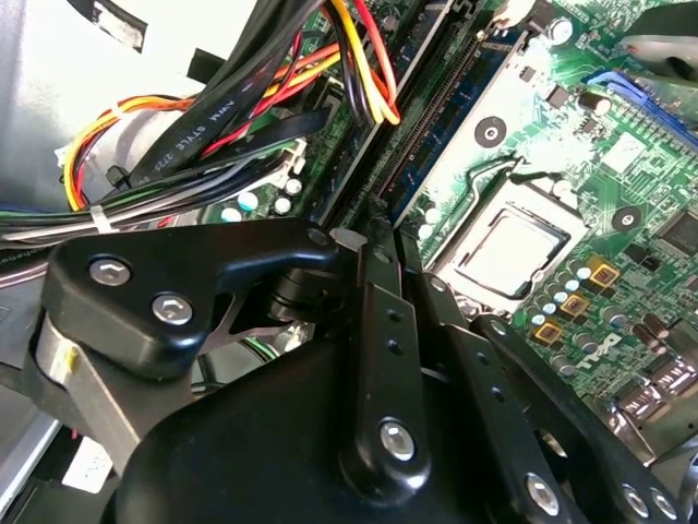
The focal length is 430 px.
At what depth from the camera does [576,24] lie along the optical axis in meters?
0.143

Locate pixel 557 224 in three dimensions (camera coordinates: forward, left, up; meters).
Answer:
(0.177, -0.086, 0.015)

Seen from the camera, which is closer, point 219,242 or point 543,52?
point 219,242

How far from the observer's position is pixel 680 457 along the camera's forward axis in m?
0.181

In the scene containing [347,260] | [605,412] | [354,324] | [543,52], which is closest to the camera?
[354,324]

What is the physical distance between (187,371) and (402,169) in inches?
4.53

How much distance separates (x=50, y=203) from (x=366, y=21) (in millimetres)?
177

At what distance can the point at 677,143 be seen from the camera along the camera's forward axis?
166 millimetres

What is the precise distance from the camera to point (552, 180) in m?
0.170

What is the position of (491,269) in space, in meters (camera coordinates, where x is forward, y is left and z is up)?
(0.186, -0.062, -0.004)

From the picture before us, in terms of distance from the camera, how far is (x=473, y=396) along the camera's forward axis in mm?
81

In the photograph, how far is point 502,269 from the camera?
0.186m

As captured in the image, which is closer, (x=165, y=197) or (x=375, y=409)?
(x=375, y=409)

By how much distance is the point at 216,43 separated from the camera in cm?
10.5

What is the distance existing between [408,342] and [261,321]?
4.2 cm

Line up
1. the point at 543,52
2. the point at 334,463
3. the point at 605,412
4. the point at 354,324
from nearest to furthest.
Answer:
1. the point at 334,463
2. the point at 354,324
3. the point at 543,52
4. the point at 605,412

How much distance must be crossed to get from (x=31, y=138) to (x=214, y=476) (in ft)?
0.604

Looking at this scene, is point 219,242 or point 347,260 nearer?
point 219,242

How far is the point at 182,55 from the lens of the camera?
0.345ft

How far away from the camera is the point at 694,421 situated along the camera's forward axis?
0.691 ft

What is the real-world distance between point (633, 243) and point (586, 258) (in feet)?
0.070

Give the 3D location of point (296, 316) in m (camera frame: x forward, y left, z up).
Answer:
(0.112, 0.013, -0.014)

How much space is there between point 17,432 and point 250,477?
0.507 ft
